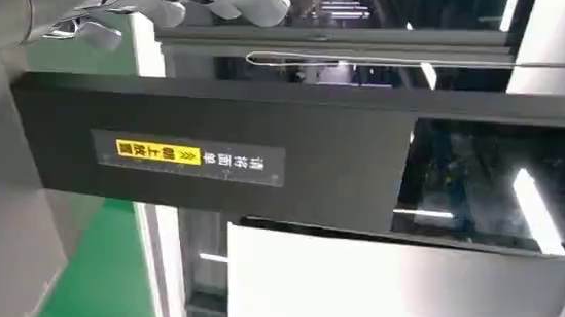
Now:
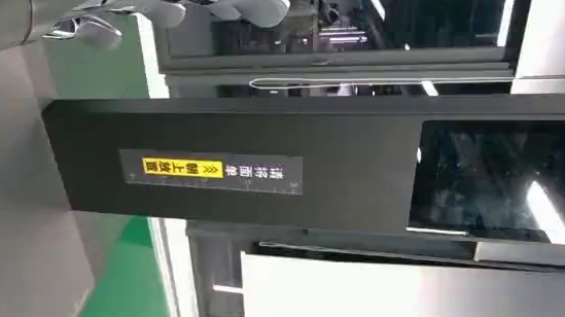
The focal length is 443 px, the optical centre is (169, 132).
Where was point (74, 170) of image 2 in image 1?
[46, 147]
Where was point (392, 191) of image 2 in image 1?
[378, 190]
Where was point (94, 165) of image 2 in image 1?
[66, 143]
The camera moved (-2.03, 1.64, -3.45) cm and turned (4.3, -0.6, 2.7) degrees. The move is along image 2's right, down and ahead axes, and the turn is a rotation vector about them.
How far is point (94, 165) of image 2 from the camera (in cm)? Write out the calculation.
Match in image 1: (66, 143)
Lens distortion: small
With the camera's turn undone = (66, 143) rotated by (-4.3, 0.6, -2.7) degrees = (72, 181)
Parallax in x = 72 - 94 = -22 px
Pixels from centre = 72 - 169 = -97 px
Depth = (focal length * move right - pixels from centre * move ahead) / parallax = (443 * (-2.03) - (-97) * (-3.45)) / (-22) = (-899.29 - 334.65) / (-22) = -1233.94 / (-22) = 56.1 cm
